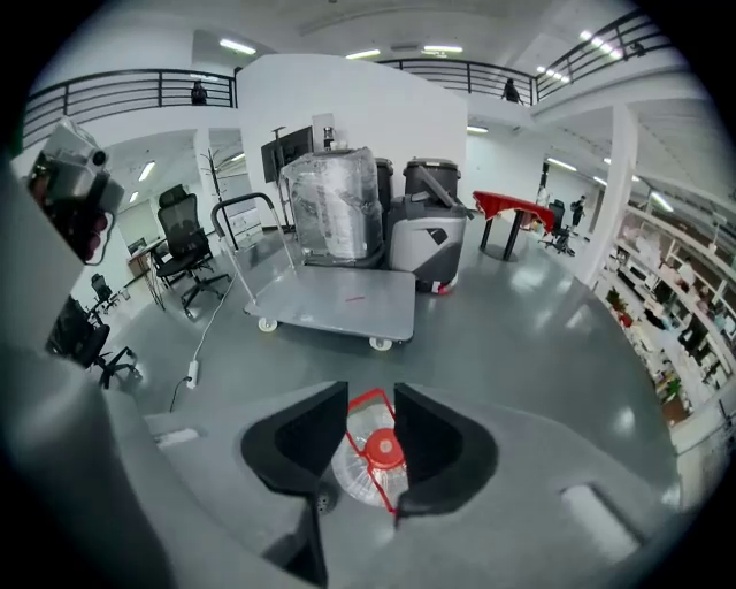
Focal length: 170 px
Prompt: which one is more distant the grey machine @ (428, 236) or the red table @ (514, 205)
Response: The red table

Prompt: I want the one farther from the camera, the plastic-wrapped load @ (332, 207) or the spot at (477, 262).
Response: The spot at (477, 262)

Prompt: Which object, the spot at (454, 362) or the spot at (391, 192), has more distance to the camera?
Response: The spot at (391, 192)

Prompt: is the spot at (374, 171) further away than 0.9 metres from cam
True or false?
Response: True

